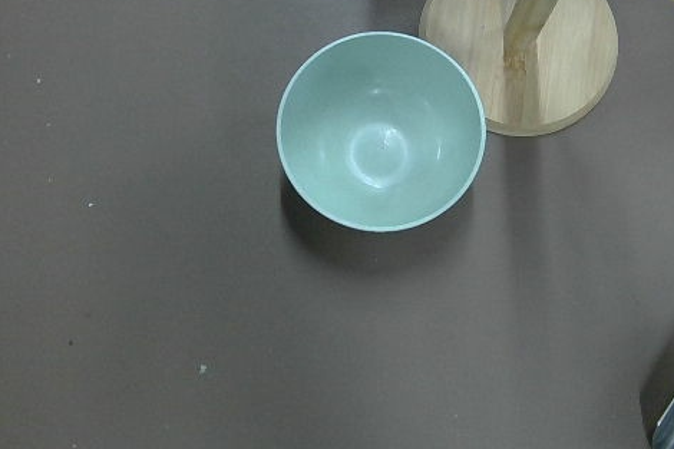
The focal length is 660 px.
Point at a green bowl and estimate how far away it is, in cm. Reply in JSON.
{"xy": [380, 118], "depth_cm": 47.5}
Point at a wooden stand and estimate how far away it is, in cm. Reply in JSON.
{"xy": [528, 25], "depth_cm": 45.1}
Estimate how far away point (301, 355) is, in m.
0.445
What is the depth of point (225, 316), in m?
0.449
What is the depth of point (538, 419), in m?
0.442
